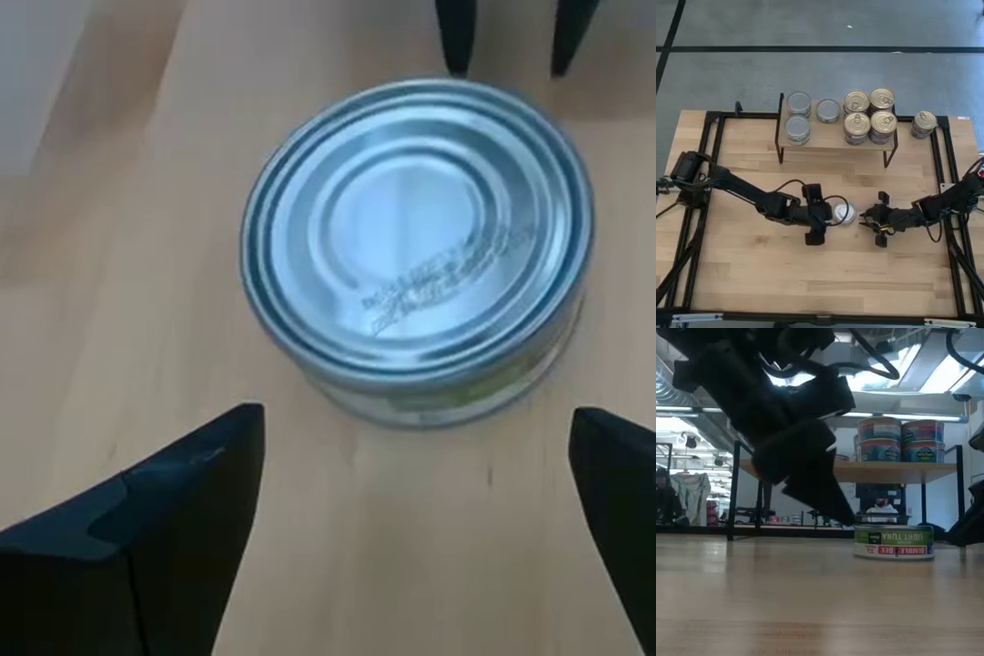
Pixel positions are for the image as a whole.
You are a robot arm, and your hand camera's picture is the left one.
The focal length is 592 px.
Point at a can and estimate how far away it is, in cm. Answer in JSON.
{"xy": [416, 237], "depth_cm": 12.9}
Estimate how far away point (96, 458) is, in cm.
16.9
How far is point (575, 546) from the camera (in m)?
0.13
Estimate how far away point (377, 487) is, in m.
0.15
